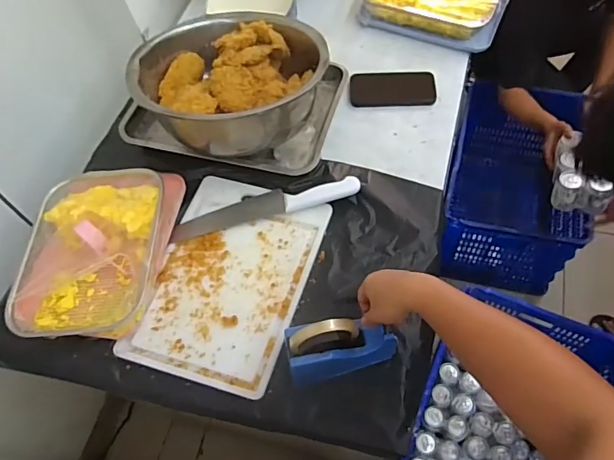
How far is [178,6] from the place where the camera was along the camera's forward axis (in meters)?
1.21

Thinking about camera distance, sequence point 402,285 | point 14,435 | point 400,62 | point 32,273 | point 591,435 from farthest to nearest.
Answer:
point 14,435
point 400,62
point 32,273
point 402,285
point 591,435

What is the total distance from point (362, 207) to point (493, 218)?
1.23m

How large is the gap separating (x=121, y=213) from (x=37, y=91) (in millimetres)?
497

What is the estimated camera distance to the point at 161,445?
1.44m

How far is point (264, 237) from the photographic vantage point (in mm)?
790

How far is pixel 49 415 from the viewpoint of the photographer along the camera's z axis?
3.991 ft

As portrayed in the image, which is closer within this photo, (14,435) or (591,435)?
(591,435)

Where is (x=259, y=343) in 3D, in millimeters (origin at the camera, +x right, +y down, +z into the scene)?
(-71, 174, 696)

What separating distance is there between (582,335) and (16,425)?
140.9cm

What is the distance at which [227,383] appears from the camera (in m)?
0.67

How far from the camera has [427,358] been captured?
2.244 feet

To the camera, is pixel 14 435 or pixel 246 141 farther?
pixel 14 435

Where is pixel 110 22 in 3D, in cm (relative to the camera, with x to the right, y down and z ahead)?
(-46.4, -49.2, 118.5)

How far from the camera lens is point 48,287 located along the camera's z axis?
2.536ft

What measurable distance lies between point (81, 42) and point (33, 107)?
0.19 m

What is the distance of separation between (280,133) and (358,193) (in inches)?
6.79

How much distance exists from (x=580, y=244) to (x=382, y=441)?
3.183ft

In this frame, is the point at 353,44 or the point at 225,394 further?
the point at 353,44

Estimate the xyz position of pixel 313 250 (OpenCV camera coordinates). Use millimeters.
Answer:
(13, 37, 773)

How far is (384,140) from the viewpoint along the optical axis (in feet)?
2.94

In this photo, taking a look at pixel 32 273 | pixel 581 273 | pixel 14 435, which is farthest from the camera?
pixel 581 273

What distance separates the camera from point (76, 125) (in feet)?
3.94
